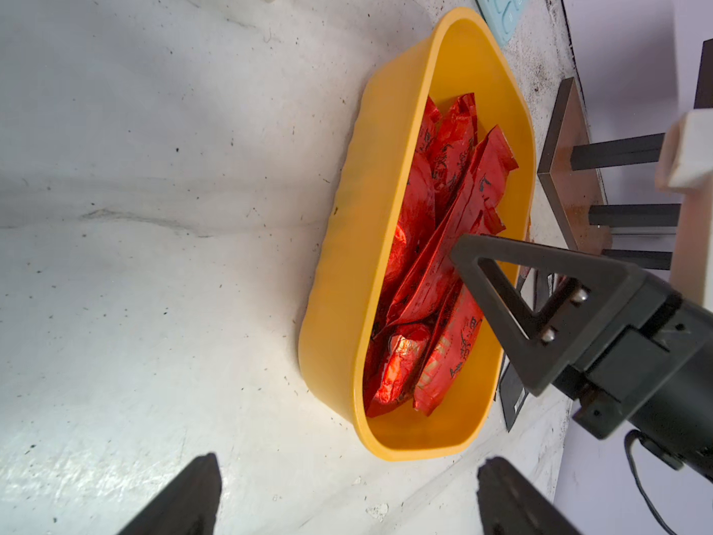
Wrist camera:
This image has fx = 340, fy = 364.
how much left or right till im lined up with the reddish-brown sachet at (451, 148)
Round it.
3in right, roughly.
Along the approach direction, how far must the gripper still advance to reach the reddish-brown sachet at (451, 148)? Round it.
Estimated 8in.
